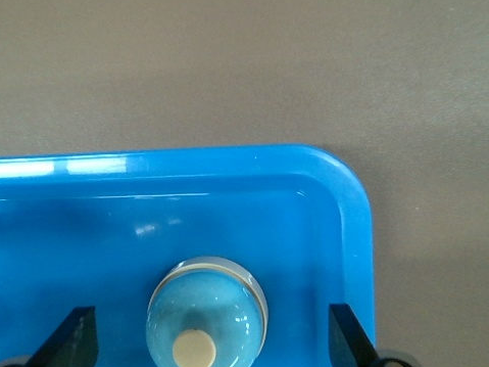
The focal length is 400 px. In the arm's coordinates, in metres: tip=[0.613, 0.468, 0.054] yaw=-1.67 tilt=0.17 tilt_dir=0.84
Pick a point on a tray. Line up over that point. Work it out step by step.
Tray: at (39, 237)
Spot straight below the gripper: (221, 293)
Error right in the image ≈ -0.111 m
Error up in the image ≈ 0.019 m
Image right, in the arm's axes = (cos(yaw), sin(yaw)) = (cos(-1.67), sin(-1.67)) = (-0.099, -0.995)
Image up, in the arm's axes = (-sin(yaw), cos(yaw)) = (0.995, -0.099)
Move = error right × image right + error up × image up = -0.111 × (-0.099, -0.995) + 0.019 × (0.995, -0.099) = (0.030, 0.109) m
Goal = tip + move = (0.613, 0.468) + (0.030, 0.109) = (0.643, 0.577) m
Distance to move = √(0.030² + 0.109²) = 0.113 m
Lined up to begin with (within 0.02 m)? 0.113 ≥ 0.02, so no
